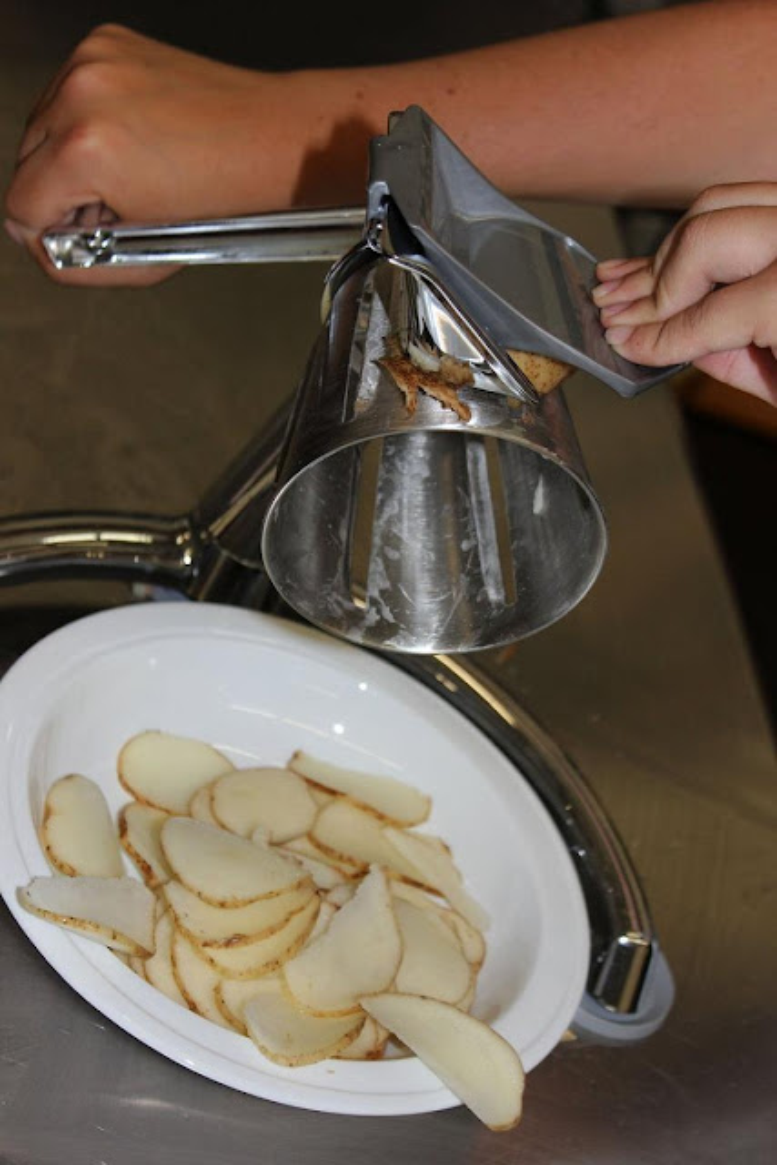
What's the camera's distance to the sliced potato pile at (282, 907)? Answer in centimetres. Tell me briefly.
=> Somewhere near 75.3 cm.
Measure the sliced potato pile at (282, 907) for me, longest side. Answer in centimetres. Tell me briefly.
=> It comes to about 18.1 cm.
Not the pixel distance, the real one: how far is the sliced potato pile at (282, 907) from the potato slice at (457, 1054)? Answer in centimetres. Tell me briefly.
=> Roughly 7.7 cm.
